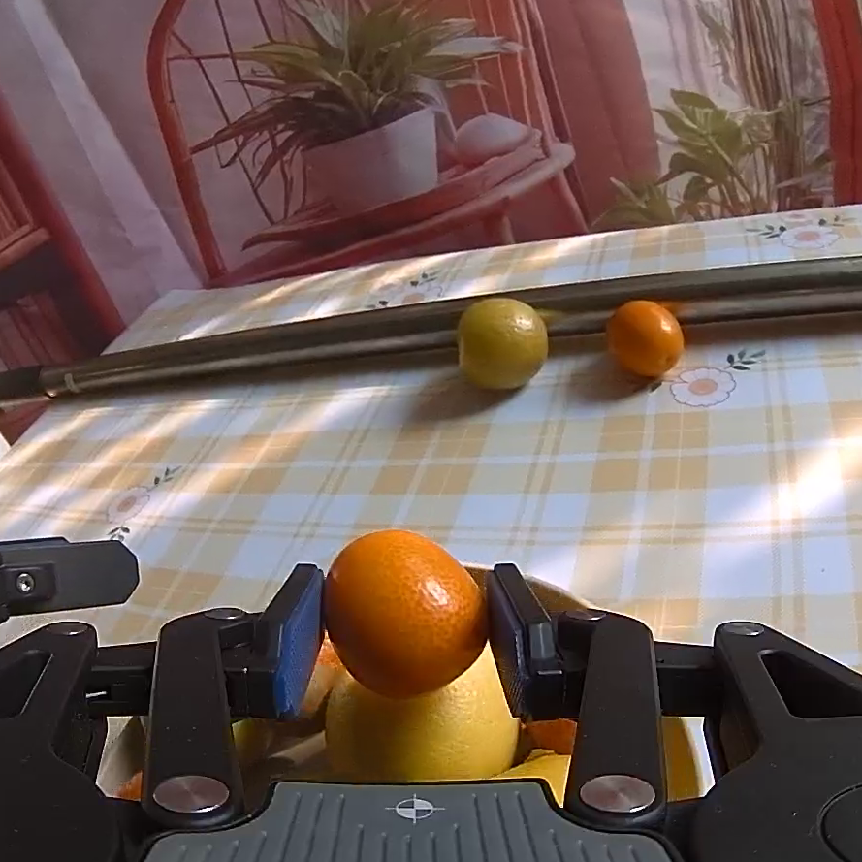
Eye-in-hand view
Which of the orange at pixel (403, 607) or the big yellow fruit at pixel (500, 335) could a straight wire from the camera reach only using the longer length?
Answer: the big yellow fruit
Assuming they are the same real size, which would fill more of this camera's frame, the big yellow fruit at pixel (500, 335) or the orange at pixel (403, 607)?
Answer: the orange
